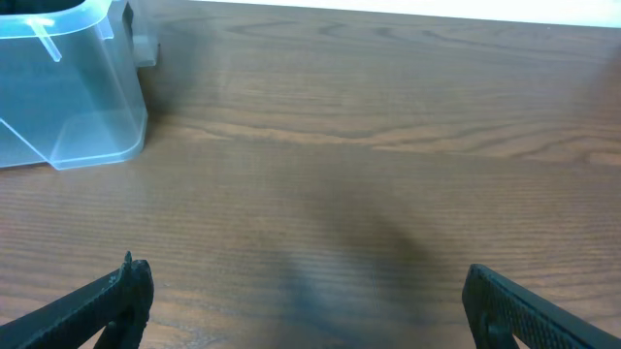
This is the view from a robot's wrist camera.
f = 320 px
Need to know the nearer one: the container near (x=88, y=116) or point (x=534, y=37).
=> container near (x=88, y=116)
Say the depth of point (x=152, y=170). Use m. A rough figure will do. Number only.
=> 0.29
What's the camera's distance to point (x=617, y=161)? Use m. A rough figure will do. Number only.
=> 0.32
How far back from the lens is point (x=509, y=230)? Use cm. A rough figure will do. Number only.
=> 26
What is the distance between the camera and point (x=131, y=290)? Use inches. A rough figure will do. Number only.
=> 3
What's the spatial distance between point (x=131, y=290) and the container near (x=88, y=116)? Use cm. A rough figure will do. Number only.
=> 22
